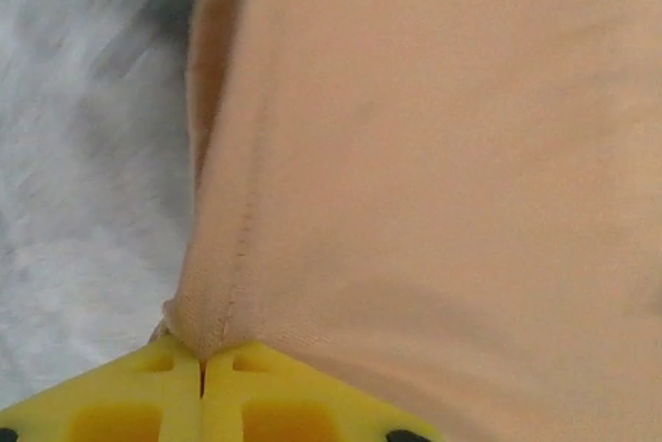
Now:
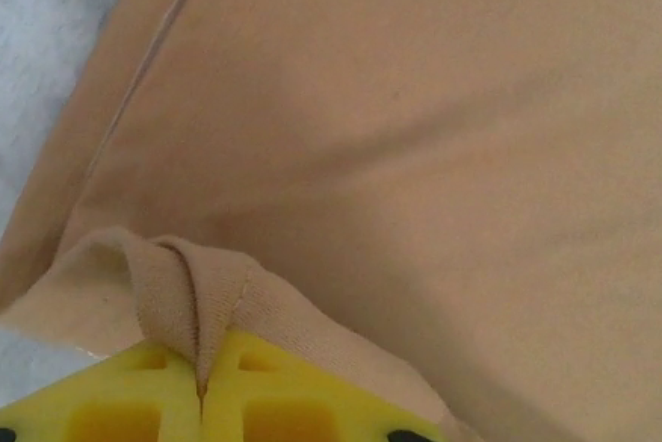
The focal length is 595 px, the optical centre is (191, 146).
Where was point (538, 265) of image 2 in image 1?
[399, 354]
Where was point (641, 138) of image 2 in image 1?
[461, 265]
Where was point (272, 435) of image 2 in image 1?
on the gripper
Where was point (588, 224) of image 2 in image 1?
[430, 324]
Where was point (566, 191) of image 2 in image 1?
[416, 301]
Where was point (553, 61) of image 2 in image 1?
[409, 213]
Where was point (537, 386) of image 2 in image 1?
out of view
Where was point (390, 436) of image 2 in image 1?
on the gripper
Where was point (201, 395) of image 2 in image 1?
on the gripper
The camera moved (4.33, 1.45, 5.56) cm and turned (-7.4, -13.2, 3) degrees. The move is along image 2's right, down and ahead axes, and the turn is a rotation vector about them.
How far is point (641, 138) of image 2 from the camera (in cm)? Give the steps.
Same point in image 1: (461, 265)
Lens distortion: too large to triangulate
Estimated depth: about 16.7 cm
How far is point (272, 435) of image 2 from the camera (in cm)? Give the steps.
Same point in image 1: it moves with the camera, so can't triangulate
Estimated depth: about 7.2 cm
